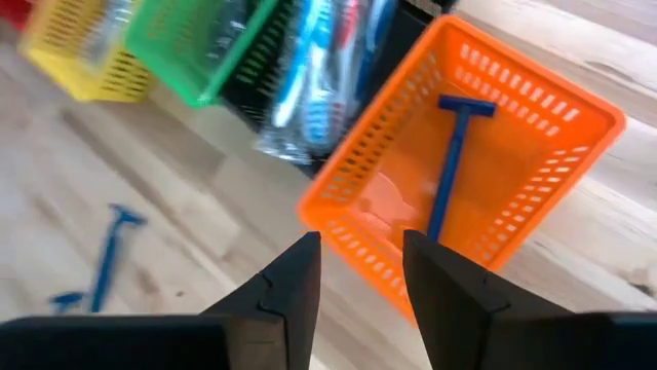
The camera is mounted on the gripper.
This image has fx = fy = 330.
Distance, please: fingertips to the orange tray located at (532, 148). A rough figure will do.

17 cm

